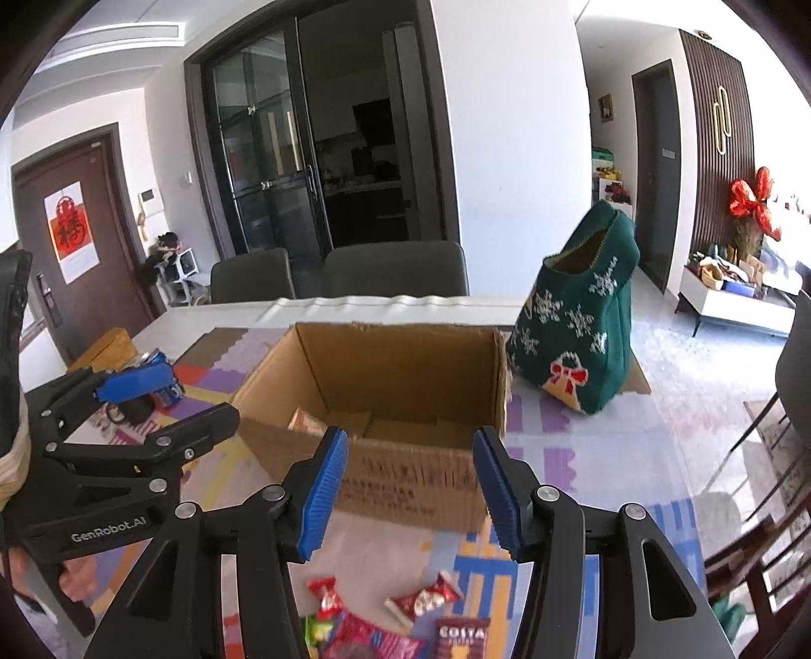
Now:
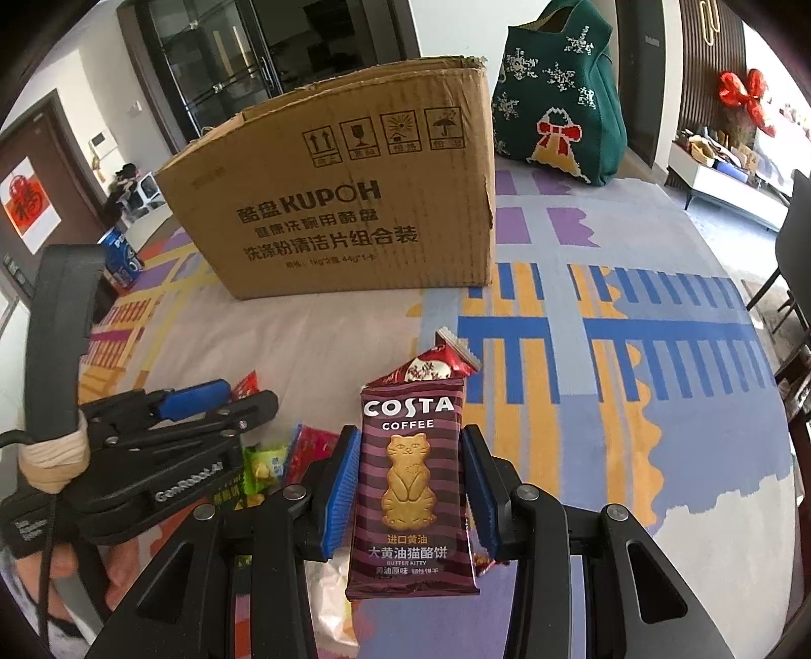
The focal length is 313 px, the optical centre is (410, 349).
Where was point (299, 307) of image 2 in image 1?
[339, 522]
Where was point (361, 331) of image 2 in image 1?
[386, 555]
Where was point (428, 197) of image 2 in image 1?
[445, 502]
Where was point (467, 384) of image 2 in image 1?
[454, 604]
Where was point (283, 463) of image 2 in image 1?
[330, 636]
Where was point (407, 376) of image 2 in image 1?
[416, 602]
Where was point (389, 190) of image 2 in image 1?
[419, 495]
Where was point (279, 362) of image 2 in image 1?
[324, 563]
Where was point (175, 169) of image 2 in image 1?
[247, 423]
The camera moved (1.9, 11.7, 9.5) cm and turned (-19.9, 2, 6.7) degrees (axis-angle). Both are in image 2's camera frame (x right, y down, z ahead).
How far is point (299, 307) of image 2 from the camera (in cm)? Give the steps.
Same point in image 1: (339, 522)
Lens distortion: too large to triangulate
Estimated depth ≈ 24.2 cm
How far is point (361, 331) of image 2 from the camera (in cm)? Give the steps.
Same point in image 1: (386, 555)
Lens distortion: too large to triangulate
Estimated depth ≈ 21.6 cm
